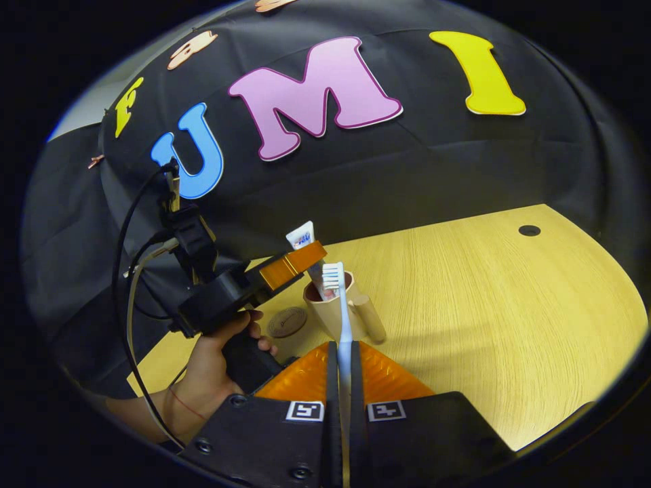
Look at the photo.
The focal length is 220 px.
[request] What is the depth value of the spot at pixel (x=357, y=291)?
1: 55.0 centimeters
2: 27.4 centimeters
[reply] 2
[request] How far apart, point to point, are the spot at pixel (x=357, y=291) and the spot at pixel (x=316, y=402)?
1: 45.5 centimeters
2: 21.4 centimeters
3: 31.2 centimeters
4: 66.3 centimeters
[reply] 2
[request] what is distance of the spot at pixel (x=316, y=402) to the camera
1: 6.5 centimeters
2: 9.0 centimeters
[reply] 1
[request] What's the camera depth reading for the spot at pixel (x=464, y=141)?
1: 19.9 centimeters
2: 35.1 centimeters
[reply] 2
[request] Tell me: the spot at pixel (x=234, y=112) or the spot at pixel (x=502, y=250), which is nearer the camera?
1: the spot at pixel (x=234, y=112)
2: the spot at pixel (x=502, y=250)
[reply] 2
[request] Please tell me the depth of the spot at pixel (x=219, y=211) as seen from the camera.
1: 142.2 centimeters
2: 67.9 centimeters
[reply] 2
